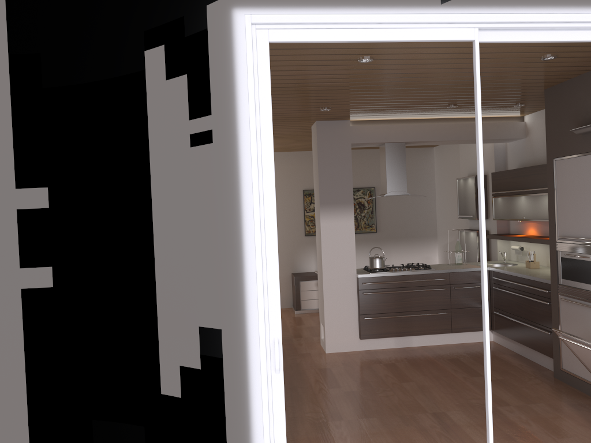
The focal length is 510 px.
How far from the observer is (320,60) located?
3.52 meters

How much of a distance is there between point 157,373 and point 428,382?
3213mm

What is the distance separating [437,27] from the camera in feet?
8.27

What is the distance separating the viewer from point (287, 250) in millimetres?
8844

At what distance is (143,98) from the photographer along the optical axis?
2347 mm

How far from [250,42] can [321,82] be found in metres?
1.80

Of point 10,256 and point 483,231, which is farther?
point 483,231

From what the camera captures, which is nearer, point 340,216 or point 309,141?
point 340,216

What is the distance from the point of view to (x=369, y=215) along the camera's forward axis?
898 cm

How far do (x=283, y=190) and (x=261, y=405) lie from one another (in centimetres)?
655

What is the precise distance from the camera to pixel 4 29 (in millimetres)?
2280

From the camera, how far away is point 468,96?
4.90m

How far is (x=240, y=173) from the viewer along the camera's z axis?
2.40 metres

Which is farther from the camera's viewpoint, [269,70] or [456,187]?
[456,187]

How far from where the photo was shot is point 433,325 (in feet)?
19.7

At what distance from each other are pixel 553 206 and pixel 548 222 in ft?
3.99

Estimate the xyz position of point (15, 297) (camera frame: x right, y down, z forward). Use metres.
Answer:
(-1.26, 0.34, 2.30)

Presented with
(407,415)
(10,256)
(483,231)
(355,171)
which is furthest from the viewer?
(355,171)

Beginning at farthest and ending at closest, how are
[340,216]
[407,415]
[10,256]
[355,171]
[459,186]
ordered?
[355,171] → [459,186] → [340,216] → [407,415] → [10,256]

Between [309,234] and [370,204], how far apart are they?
1.20 meters

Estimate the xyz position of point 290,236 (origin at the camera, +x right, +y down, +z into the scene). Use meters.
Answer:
(-0.09, 0.25, 8.85)

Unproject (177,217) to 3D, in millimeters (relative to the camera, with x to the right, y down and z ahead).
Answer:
(-547, -20, 2372)

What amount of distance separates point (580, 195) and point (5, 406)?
4.37 m
